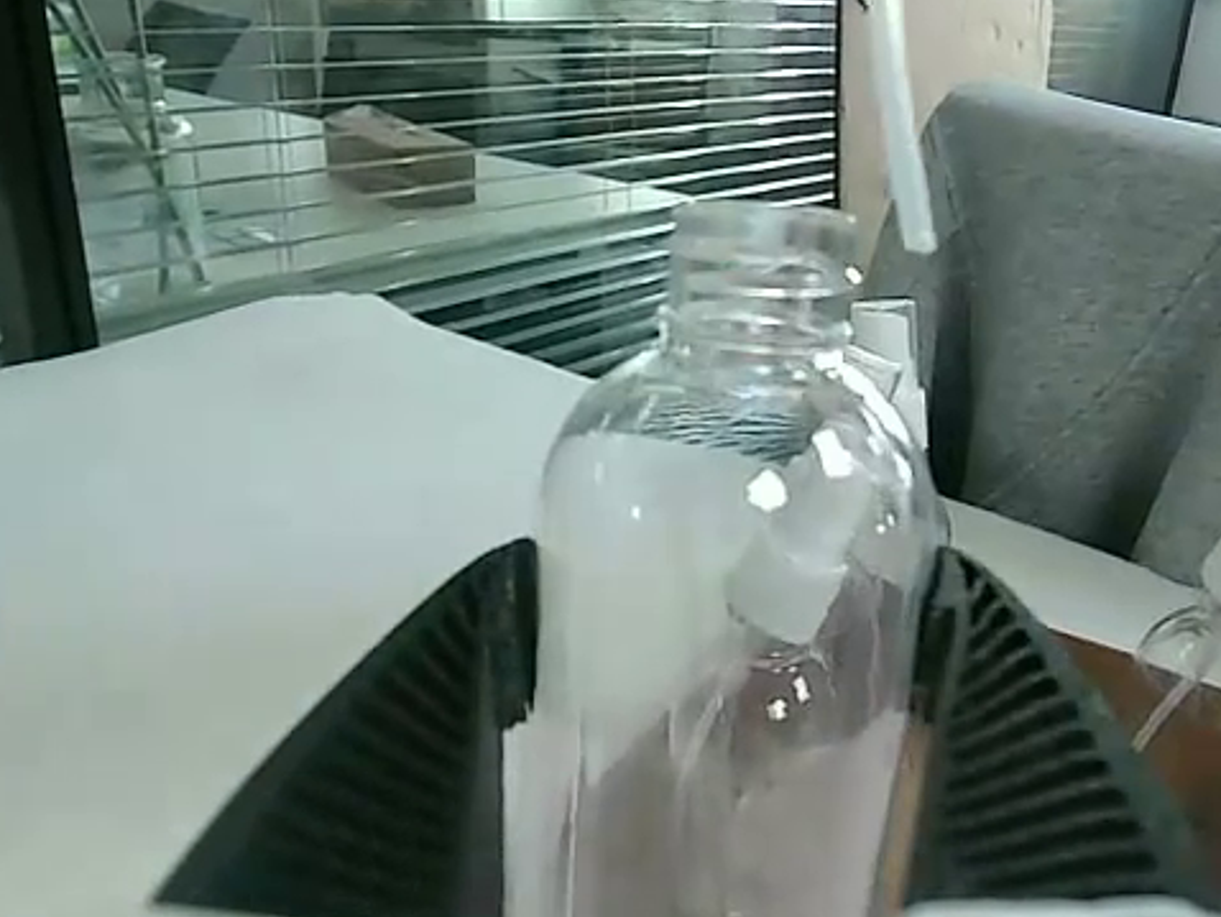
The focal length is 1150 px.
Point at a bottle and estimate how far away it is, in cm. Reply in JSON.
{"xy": [736, 535], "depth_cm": 11.6}
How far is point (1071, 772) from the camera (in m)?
0.095
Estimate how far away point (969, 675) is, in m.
0.111
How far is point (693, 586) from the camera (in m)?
0.118
